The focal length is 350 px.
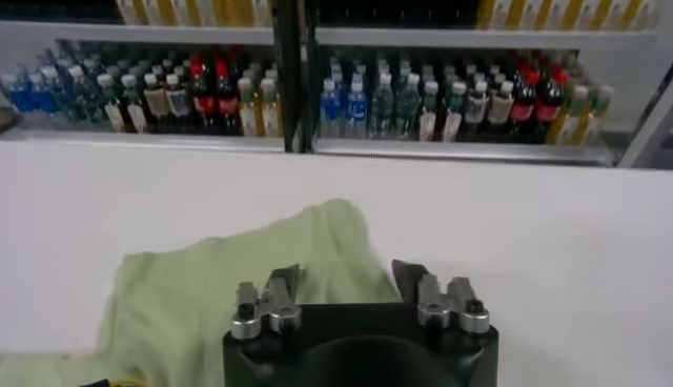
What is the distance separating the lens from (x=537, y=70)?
3.325 feet

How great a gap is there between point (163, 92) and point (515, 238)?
1085 millimetres

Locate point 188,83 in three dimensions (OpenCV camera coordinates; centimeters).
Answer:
(-46.2, -34.7, 105.7)

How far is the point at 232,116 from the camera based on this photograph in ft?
3.565

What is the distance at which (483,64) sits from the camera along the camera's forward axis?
1118 millimetres

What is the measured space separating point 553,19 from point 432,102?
13.95 inches

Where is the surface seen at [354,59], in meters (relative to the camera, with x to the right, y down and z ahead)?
(0.048, -0.459, 1.155)

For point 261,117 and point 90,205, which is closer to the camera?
point 90,205

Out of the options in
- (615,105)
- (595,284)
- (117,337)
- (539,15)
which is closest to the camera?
(117,337)

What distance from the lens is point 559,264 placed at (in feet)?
0.805

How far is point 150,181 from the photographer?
30.9 centimetres

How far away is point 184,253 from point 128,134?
1046mm

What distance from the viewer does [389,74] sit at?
108.4 cm

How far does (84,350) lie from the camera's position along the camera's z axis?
7.68 inches

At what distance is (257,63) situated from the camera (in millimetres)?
1132

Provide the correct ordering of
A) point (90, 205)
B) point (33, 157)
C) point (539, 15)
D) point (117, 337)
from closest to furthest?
1. point (117, 337)
2. point (90, 205)
3. point (33, 157)
4. point (539, 15)

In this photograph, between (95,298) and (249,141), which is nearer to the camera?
(95,298)

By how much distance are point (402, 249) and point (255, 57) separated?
3.562 ft

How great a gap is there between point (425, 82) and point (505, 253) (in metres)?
0.867

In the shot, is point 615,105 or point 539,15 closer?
point 539,15

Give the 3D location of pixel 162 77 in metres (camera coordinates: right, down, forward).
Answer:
(-0.548, -0.371, 1.067)

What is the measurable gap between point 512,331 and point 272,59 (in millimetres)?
1145

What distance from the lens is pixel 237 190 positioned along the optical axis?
0.300 m
